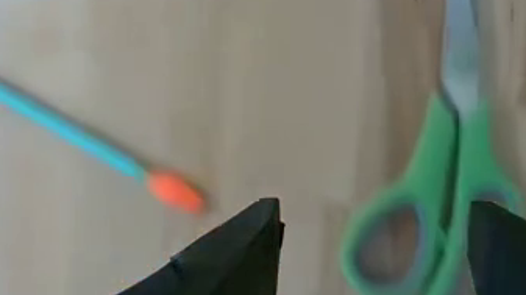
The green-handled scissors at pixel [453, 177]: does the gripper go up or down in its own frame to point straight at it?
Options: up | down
down
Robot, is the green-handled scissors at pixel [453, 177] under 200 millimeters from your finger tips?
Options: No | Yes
Yes
